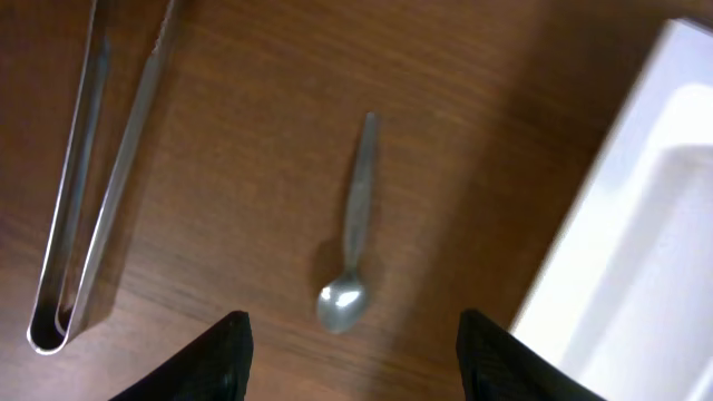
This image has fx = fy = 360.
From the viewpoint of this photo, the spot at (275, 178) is 21.2 centimetres away.
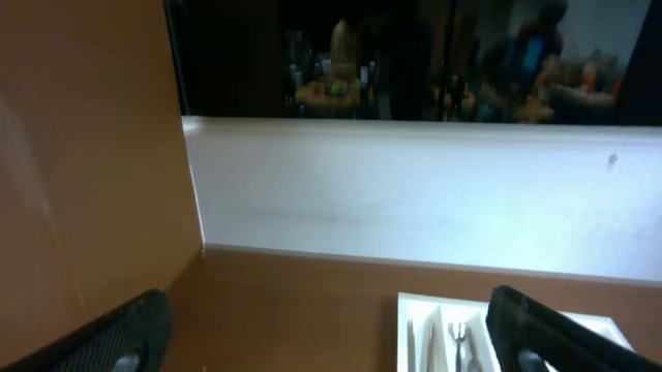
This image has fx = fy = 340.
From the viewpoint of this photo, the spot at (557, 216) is 81.9 centimetres away.
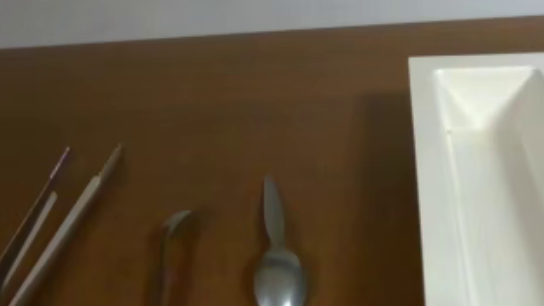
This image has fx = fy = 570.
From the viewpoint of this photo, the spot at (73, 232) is 38.0 centimetres away.
